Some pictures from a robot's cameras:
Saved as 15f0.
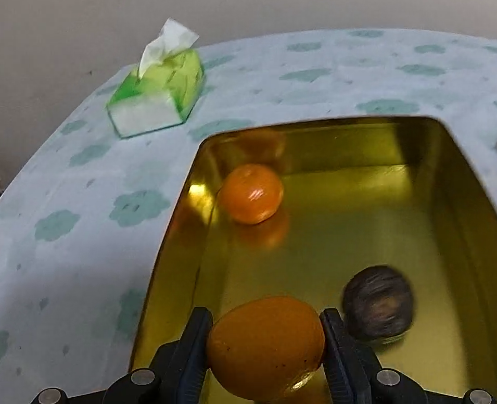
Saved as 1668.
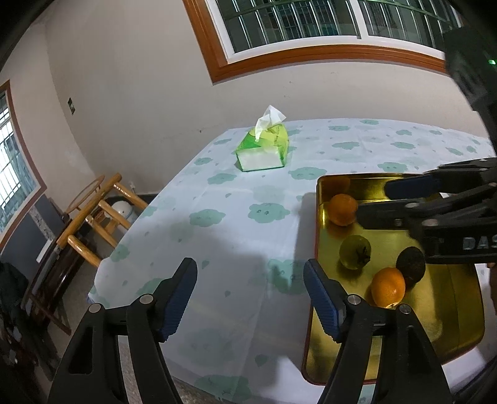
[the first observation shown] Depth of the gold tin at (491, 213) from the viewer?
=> 13.1 centimetres
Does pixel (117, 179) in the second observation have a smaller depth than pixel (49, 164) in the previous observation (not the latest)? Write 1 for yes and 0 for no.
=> 0
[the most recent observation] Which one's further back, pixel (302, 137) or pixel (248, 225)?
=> pixel (302, 137)
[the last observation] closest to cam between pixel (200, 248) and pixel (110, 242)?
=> pixel (200, 248)
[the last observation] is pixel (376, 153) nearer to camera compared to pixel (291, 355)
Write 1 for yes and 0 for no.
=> 0
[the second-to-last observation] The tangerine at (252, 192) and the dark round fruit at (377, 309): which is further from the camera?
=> the tangerine
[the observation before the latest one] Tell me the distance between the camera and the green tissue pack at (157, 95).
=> 34.3 centimetres
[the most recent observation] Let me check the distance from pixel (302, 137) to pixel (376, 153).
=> 20.7 centimetres
